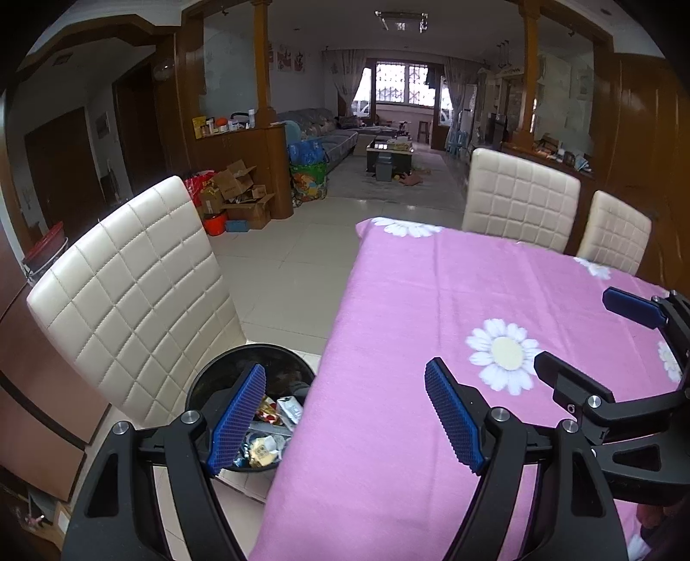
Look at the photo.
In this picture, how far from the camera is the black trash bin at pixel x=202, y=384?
0.378 meters
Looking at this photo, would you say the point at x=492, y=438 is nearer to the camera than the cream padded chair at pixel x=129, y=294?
yes
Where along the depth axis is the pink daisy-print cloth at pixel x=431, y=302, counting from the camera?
0.418 meters
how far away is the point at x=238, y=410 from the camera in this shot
0.085 meters
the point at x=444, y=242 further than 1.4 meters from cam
no
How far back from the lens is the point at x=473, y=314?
0.396 meters
